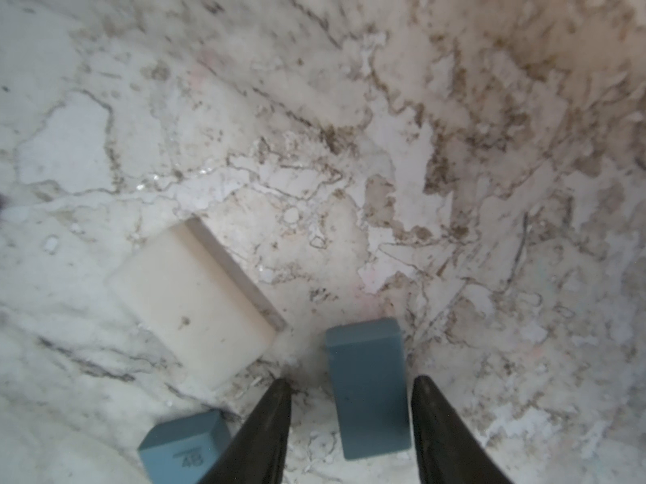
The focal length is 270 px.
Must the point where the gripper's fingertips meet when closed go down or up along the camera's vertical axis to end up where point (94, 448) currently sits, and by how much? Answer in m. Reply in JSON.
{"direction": "down", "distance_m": 0.019}

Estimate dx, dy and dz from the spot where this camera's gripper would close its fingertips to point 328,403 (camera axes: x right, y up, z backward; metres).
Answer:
(-0.006, -0.006, -0.006)

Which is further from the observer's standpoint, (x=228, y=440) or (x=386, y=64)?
(x=228, y=440)

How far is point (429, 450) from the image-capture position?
0.261ft

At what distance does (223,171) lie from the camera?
8.3 cm

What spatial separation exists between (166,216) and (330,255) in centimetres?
5.1

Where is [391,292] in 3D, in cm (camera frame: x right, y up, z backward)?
(2.4, -1.6, -9.2)

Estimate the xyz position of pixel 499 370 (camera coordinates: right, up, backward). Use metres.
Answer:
(0.068, -0.046, -0.099)

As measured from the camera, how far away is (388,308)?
93 millimetres

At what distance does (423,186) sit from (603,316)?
8.7 centimetres

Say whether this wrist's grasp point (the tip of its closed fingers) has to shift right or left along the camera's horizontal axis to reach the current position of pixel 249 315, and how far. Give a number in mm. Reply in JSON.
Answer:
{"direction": "left", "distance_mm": 31}

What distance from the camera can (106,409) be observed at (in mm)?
101

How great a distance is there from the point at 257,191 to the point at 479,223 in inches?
2.84

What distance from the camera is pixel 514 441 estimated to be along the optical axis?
0.107 meters

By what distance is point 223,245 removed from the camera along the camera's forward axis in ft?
0.288

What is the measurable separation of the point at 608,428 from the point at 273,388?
0.142 meters

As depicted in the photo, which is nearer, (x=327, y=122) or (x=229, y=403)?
(x=327, y=122)

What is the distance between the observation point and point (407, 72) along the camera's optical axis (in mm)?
77

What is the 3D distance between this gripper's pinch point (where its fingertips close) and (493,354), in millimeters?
57

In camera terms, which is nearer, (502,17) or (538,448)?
(502,17)

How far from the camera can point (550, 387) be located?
0.101 metres

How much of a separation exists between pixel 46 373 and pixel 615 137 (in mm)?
200

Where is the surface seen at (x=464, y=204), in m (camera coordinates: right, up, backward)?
(0.046, 0.011, -0.085)

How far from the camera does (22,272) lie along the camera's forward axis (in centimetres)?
8.9

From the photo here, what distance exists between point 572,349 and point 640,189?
59 millimetres
